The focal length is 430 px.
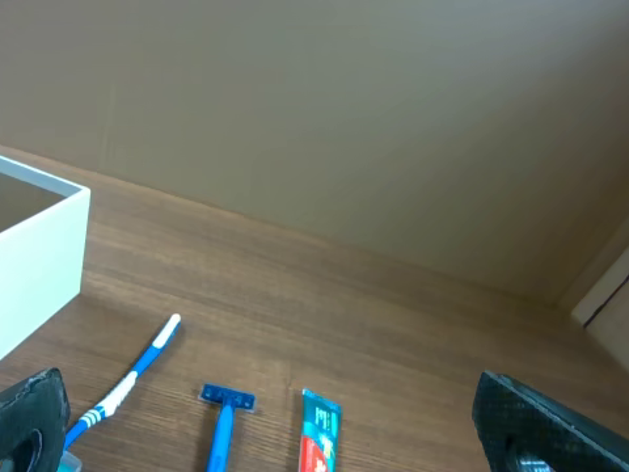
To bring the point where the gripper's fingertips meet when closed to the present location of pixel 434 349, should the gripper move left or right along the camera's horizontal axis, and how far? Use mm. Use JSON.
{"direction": "right", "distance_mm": 140}

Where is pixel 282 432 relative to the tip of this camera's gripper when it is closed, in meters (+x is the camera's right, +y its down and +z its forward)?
(-0.016, 0.110, 0.218)

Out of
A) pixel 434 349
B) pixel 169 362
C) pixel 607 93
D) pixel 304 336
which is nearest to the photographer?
pixel 169 362

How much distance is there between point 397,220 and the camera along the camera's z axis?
25.26 inches

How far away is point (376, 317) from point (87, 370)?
0.313 metres

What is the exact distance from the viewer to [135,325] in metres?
0.352

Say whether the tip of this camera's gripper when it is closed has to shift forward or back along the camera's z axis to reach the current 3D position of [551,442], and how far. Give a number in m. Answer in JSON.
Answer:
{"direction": "back", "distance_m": 0.020}

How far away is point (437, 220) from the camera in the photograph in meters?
0.645

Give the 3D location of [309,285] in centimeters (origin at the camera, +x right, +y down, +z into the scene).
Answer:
(-0.6, 5.9, 51.2)

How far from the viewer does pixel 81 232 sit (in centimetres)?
33.0

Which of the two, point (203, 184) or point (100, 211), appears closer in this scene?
point (100, 211)

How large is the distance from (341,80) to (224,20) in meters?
0.161

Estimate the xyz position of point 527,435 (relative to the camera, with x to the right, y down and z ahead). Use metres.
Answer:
(0.039, 0.037, 0.081)

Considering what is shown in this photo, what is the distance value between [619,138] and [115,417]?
0.682 meters

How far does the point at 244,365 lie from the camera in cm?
35.9

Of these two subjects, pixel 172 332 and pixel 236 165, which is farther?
pixel 236 165

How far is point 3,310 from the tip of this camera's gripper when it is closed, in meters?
0.255

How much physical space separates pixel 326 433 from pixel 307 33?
1.459 ft

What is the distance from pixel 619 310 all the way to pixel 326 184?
471 mm

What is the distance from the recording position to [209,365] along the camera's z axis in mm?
344

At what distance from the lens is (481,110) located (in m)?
0.575

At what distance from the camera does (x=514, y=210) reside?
0.642m

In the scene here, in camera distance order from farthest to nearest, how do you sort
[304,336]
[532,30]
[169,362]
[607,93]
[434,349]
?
[607,93] > [532,30] > [434,349] > [304,336] > [169,362]

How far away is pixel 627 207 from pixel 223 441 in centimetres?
66.0

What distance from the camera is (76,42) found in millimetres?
507

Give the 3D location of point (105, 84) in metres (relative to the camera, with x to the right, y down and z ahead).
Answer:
(-0.273, -0.198, 0.532)

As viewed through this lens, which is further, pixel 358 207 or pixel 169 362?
pixel 358 207
